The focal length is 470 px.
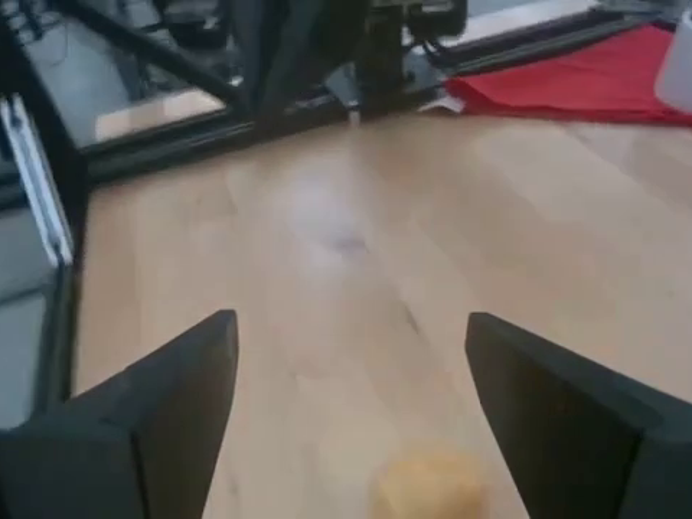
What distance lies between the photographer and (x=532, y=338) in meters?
0.09

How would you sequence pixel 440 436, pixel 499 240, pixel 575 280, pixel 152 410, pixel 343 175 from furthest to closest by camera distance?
pixel 343 175, pixel 499 240, pixel 575 280, pixel 440 436, pixel 152 410

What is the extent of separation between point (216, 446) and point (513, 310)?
27.0cm

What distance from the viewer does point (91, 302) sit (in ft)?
1.19

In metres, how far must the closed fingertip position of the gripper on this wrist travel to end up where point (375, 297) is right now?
0.23

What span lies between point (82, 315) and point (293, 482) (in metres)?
0.22

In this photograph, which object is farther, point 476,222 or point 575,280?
point 476,222

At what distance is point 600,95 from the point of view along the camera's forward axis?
484 mm

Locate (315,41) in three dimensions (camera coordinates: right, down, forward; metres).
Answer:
(-0.016, -0.110, 0.233)

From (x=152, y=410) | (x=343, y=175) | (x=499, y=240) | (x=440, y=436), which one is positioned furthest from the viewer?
(x=343, y=175)

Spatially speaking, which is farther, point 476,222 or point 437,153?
point 437,153

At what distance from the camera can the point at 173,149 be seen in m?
0.49

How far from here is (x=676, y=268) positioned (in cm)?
33.2

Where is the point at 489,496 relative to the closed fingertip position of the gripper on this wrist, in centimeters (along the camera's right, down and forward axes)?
(6.9, 10.3, 13.2)

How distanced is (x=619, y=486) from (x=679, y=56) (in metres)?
0.54

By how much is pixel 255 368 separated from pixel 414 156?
260mm

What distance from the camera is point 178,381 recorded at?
67 mm

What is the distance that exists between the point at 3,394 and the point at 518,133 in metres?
0.48

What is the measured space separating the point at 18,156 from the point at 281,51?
329 mm

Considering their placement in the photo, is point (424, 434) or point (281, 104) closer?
point (281, 104)

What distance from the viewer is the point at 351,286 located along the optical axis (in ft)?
1.14

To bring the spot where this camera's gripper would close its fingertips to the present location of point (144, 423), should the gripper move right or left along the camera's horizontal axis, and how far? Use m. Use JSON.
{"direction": "left", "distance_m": 0.029}

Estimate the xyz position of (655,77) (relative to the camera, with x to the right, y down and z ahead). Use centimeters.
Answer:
(31.9, -18.9, 49.9)

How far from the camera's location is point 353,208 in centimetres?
41.1

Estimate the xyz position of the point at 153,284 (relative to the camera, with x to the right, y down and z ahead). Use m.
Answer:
(-0.156, 0.020, 0.368)

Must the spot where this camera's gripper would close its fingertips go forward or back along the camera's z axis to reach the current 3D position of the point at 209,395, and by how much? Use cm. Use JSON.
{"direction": "back", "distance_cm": 3.1}

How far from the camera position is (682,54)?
46.4 centimetres
